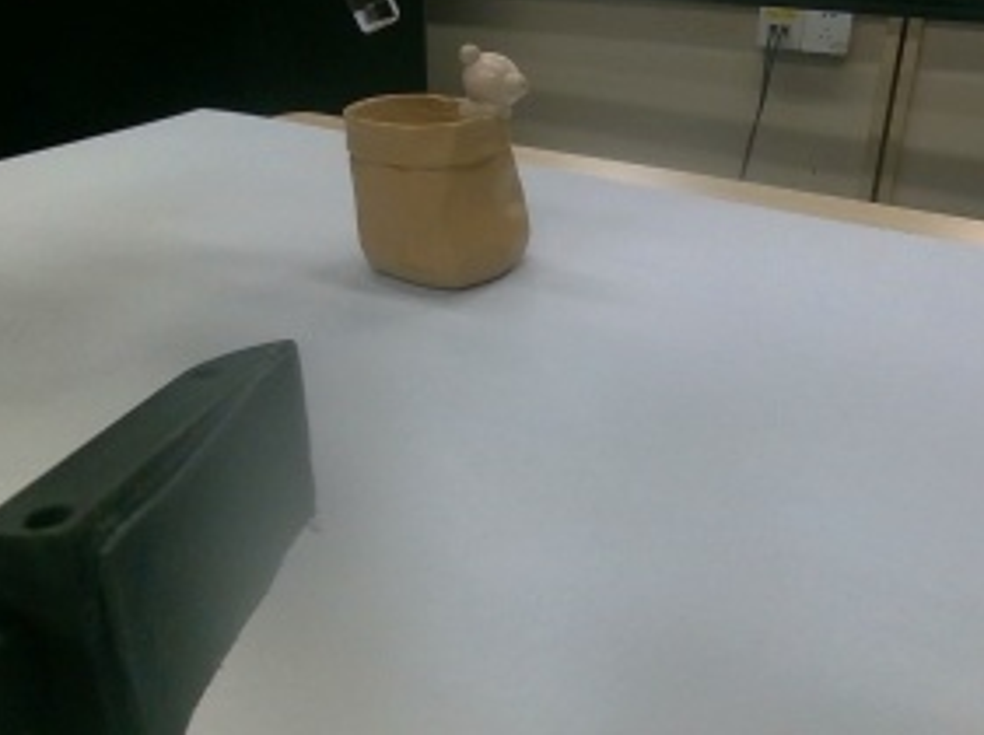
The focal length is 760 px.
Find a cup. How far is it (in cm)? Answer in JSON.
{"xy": [435, 190], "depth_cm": 33.9}
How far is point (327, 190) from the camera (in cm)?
48.3
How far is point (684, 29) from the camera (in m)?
1.504
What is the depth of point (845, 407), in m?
0.279
